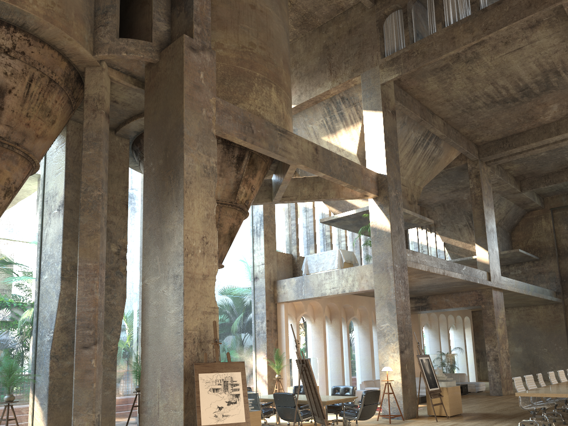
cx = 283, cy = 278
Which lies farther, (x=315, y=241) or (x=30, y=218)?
(x=30, y=218)

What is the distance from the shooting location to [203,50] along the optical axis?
766 cm

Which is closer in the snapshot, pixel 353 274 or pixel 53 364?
pixel 53 364

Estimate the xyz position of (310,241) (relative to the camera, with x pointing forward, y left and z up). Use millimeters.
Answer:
(17529, -967, 1363)

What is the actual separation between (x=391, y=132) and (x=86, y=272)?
9.21 m

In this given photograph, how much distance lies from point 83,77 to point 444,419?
411 inches

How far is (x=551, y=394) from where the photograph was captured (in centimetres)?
896

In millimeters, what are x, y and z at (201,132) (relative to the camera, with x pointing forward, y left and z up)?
(7397, 1258, 2217)

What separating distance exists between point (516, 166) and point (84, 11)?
61.3 ft

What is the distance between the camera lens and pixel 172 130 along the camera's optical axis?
7.37 metres

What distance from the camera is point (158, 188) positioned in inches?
294

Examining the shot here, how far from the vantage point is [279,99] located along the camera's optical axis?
10.5 meters

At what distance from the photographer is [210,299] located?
7102 mm

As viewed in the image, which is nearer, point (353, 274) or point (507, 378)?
point (353, 274)

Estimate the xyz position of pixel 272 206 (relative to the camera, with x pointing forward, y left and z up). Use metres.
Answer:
(16.16, 0.40, 2.40)

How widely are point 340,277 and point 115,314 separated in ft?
21.4

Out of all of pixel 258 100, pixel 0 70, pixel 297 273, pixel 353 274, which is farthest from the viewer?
pixel 297 273

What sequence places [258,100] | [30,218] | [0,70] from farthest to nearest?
[30,218] > [258,100] > [0,70]

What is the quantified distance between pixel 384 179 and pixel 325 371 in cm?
698

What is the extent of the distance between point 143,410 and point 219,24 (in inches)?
298

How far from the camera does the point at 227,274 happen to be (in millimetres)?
59632

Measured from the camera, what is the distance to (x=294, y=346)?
643 inches

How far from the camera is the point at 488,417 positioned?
38.2 ft
